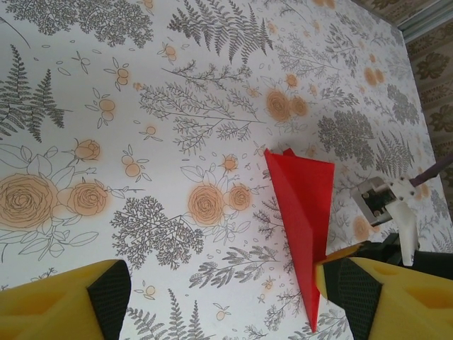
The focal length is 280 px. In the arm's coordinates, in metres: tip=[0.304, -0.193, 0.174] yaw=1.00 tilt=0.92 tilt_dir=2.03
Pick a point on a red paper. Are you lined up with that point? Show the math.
Red paper: at (302, 180)
Where the gripper would land if it went straight down: (121, 263)
Gap right in the image ~ 0.173 m
Gap up in the image ~ 0.084 m
Image right, in the arm's axes = (cos(yaw), sin(yaw)) = (cos(1.00), sin(1.00)) = (0.540, 0.841)
Image up, in the arm's axes = (-sin(yaw), cos(yaw)) = (-0.841, 0.540)
Move = gap right * image right + gap up * image up = 0.173 * (0.540, 0.841) + 0.084 * (-0.841, 0.540) = (0.023, 0.191) m
Goal = tip + move = (0.304, -0.193) + (0.023, 0.191) = (0.327, -0.002) m
Length of the move = sqrt(0.023**2 + 0.191**2) = 0.192 m
Lined up (within 0.02 m)? 0.192 >= 0.02, so no
